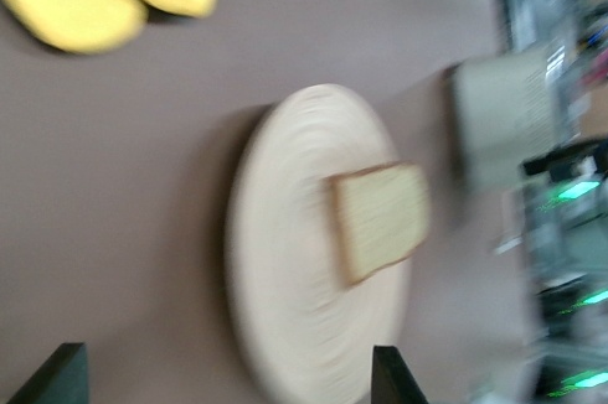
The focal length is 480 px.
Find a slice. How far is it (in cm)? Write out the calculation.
Position in the image: (380, 202)
Edge pixels: (372, 168), (392, 264)
Size in pixels = √((392 - 372)² + (264 - 168)²) = 98 px
Physical size ≈ 10.5 cm
Distance from the camera = focal length · physical size / size in pixels = 480 · 10.5 / 98 = 51.4 cm
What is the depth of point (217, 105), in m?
0.392
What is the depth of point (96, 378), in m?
0.287
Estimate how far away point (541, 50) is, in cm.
80.5
